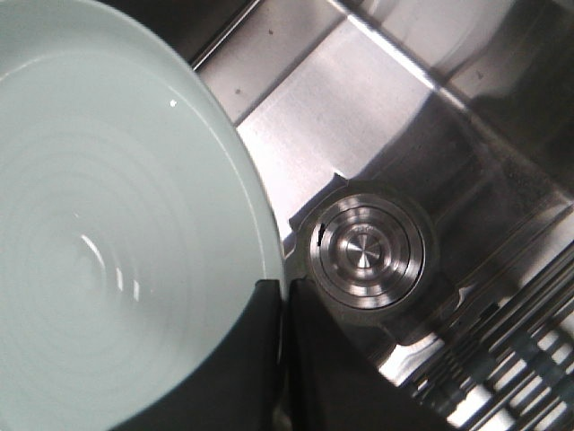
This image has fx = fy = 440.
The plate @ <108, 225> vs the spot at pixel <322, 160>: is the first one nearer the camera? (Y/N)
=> Y
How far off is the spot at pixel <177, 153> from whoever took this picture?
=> Approximately 5.9 inches
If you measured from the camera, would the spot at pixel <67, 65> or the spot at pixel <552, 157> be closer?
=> The spot at pixel <67, 65>
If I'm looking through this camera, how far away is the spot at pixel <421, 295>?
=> Approximately 15.9 inches
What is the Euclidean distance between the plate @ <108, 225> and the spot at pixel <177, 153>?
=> Approximately 1.5 inches
